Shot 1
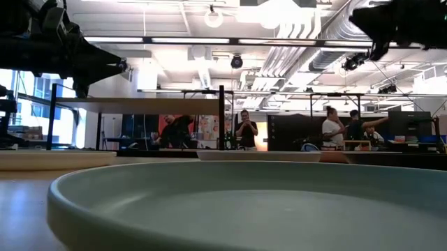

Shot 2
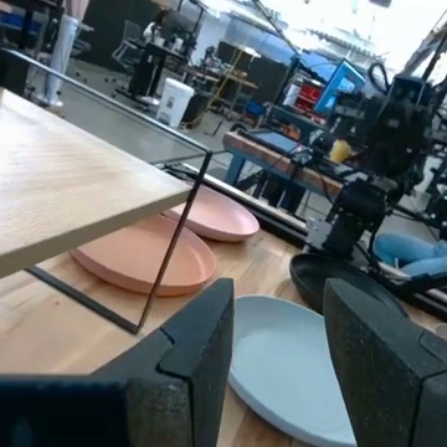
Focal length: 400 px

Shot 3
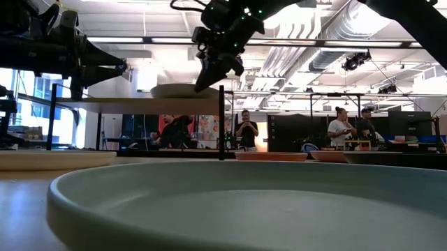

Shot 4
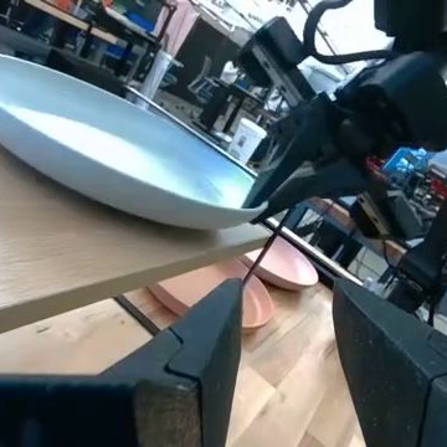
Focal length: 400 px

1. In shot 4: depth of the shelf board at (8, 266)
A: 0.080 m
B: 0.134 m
B
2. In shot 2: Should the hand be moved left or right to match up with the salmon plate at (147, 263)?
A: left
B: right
A
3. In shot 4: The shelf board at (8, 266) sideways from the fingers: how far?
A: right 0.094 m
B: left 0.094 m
B
